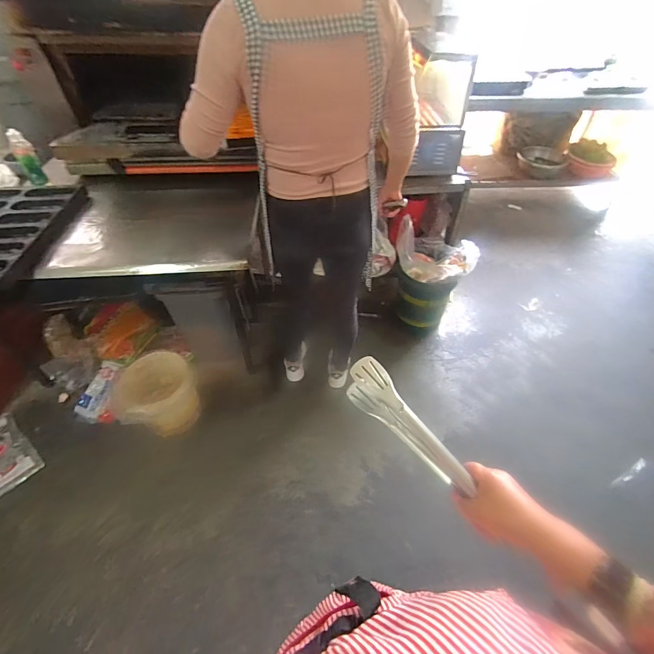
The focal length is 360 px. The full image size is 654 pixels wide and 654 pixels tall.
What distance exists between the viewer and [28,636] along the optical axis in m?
1.141

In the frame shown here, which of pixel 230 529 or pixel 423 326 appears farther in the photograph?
pixel 423 326

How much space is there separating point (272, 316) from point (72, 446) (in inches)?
38.13

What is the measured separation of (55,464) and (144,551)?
548 millimetres

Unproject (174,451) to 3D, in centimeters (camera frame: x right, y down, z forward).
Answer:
(-61.3, 50.6, 150.2)

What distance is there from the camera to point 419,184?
1701mm

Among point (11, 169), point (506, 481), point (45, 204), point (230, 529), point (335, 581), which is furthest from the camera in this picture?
point (11, 169)

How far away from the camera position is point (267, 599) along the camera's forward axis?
116.4 cm

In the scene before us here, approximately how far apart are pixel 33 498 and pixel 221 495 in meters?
0.709

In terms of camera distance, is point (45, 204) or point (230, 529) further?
point (45, 204)

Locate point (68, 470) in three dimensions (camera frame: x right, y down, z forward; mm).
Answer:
(-1009, 561, 1478)

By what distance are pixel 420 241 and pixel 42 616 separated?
2.045m

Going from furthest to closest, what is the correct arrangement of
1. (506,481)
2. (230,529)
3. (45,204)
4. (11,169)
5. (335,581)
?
(11,169), (45,204), (230,529), (335,581), (506,481)

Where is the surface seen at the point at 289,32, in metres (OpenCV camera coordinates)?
(-0.075, -0.610, 0.730)

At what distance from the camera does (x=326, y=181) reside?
98.0 cm

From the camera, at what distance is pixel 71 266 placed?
1224 millimetres

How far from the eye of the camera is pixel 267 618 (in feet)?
3.712

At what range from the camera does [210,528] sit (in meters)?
1.312

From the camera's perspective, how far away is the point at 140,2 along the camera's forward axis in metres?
1.217

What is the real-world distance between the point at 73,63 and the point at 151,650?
6.719 feet

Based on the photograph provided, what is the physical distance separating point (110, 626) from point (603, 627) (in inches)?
54.89

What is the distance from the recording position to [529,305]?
2067mm
